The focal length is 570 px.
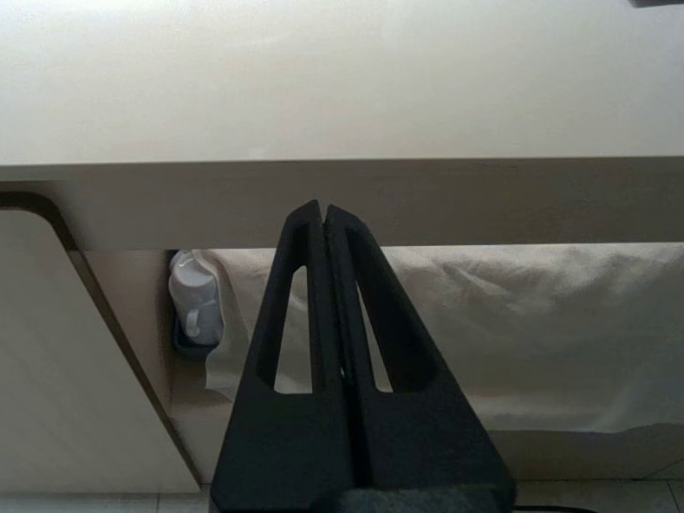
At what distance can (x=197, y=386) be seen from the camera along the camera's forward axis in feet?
2.46

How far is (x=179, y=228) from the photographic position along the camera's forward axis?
39.2cm

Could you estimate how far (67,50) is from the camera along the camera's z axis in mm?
391

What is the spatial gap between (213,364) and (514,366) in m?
0.40

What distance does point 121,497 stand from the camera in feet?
3.40

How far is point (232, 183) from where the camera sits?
13.94 inches

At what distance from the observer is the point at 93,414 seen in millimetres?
665

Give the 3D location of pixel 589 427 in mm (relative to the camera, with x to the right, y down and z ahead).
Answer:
(328, 230, 800)

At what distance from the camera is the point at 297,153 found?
34.5cm

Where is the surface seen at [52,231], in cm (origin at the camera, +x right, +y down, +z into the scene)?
(-20.2, -1.7, 36.8)

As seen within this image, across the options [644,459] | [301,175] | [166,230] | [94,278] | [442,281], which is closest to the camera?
[301,175]

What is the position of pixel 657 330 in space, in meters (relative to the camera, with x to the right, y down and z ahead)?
(0.389, 0.092, 0.749)

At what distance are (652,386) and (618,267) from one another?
19.0 centimetres

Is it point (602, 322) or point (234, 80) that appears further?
point (602, 322)

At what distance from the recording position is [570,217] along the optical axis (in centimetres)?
41.6

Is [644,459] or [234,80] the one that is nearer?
[234,80]

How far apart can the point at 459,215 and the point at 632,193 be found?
0.11m

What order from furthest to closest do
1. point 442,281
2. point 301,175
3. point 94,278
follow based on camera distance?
point 442,281 → point 94,278 → point 301,175

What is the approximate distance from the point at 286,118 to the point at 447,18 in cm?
16.9

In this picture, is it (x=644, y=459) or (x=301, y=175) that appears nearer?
(x=301, y=175)

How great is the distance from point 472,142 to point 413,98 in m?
0.05

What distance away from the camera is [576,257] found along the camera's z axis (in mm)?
709

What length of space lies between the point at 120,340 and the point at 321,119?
30.2 cm
